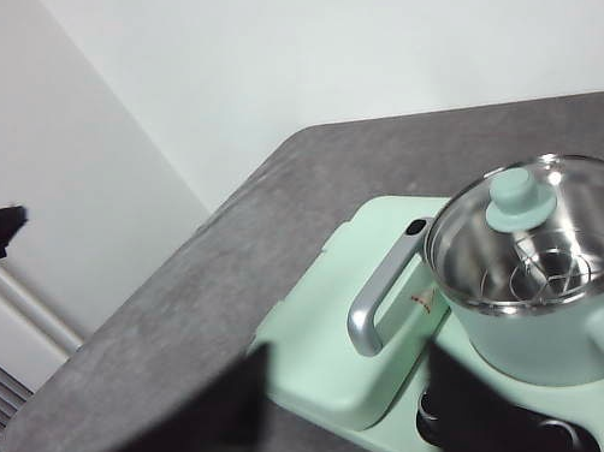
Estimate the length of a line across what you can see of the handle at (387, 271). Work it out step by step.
Physical span ~ 11.5 cm
Edges: (357, 350), (404, 229)
Span in pixels = sqrt((404 - 357)**2 + (350 - 229)**2) = 130 px
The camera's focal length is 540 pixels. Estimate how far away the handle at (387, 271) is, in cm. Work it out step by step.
Distance from the camera = focal length * physical span / span in pixels = 540 * 11.5 / 130 = 47.8 cm
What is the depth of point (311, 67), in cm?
101.6
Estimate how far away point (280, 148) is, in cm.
112.5
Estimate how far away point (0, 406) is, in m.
1.443
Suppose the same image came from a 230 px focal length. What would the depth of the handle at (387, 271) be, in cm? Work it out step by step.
Distance from the camera = focal length * physical span / span in pixels = 230 * 11.5 / 130 = 20.3 cm
